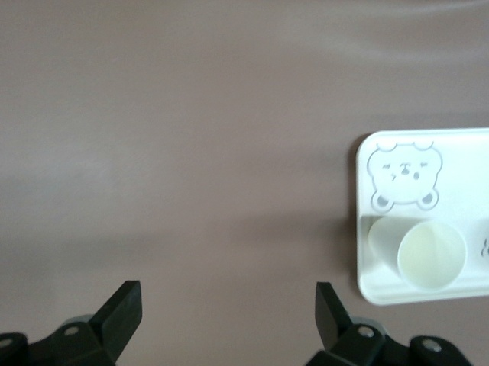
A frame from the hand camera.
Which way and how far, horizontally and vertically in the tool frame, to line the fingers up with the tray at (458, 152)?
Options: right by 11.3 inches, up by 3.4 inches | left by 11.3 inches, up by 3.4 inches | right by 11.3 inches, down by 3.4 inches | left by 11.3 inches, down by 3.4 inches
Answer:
right by 11.3 inches, up by 3.4 inches
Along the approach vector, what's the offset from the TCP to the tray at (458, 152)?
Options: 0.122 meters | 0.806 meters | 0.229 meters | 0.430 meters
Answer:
0.229 meters
